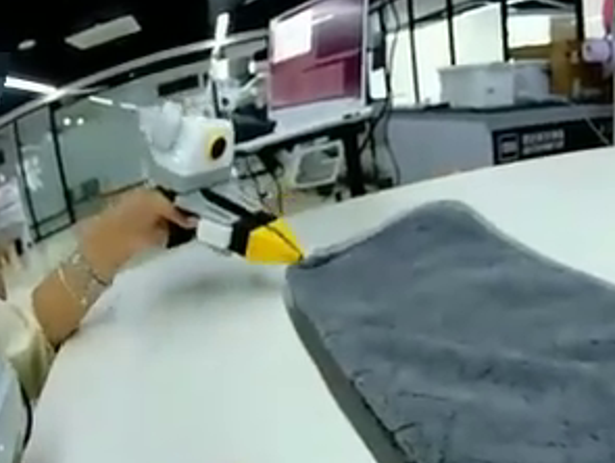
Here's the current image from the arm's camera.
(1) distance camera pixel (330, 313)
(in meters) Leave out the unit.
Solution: 0.288
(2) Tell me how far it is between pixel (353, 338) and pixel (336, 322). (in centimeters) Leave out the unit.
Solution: 2.7
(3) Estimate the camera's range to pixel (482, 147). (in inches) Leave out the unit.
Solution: 82.5
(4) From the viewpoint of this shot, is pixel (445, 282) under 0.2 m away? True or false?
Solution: false
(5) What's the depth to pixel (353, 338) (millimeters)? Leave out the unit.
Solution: 244
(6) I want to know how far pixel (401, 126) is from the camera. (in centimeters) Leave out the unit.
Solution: 288.8
